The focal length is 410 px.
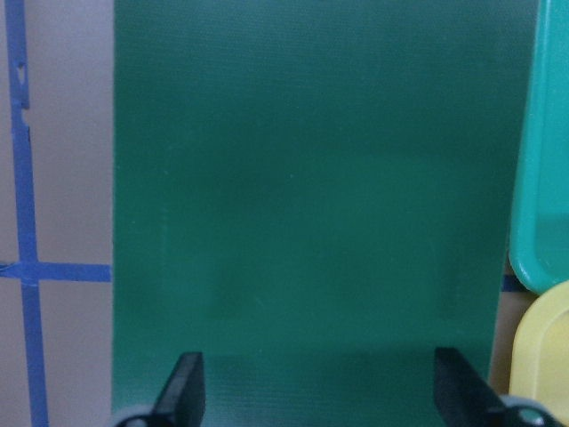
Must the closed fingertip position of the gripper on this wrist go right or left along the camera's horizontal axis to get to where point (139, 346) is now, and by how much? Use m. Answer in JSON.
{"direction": "left", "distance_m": 0.070}

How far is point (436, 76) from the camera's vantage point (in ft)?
0.483

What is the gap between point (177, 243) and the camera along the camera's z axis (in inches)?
6.09

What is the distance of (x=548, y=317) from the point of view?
20.4 cm

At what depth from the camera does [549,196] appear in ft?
0.728

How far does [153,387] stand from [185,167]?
8.8cm

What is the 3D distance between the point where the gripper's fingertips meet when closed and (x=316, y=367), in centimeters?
0.3

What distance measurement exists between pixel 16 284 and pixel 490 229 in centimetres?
24.4

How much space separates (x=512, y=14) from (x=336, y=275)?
4.43 inches

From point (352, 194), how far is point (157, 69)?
0.083 meters

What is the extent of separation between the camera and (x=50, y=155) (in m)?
0.221

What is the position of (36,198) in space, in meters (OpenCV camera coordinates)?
(-0.139, -0.007, 0.224)

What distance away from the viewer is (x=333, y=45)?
14.6cm

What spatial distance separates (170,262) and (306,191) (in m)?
0.058

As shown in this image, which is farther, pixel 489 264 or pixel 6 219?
pixel 6 219

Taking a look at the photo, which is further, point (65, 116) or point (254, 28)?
point (65, 116)

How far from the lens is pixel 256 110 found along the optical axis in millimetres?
148

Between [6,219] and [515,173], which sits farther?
[6,219]

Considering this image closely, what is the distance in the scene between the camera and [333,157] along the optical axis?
0.495 feet

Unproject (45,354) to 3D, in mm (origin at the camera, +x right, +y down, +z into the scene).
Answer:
(-141, 83, 236)

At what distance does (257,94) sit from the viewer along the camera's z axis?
0.485 ft

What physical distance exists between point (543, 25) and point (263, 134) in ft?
0.484

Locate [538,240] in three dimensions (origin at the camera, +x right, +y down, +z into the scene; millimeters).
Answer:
(136, 16, 224)

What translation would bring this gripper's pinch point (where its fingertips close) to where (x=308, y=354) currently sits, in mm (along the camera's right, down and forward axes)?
(-3, -4, 2)

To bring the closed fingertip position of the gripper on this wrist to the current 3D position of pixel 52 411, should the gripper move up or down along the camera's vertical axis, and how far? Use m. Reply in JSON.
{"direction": "down", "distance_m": 0.058}
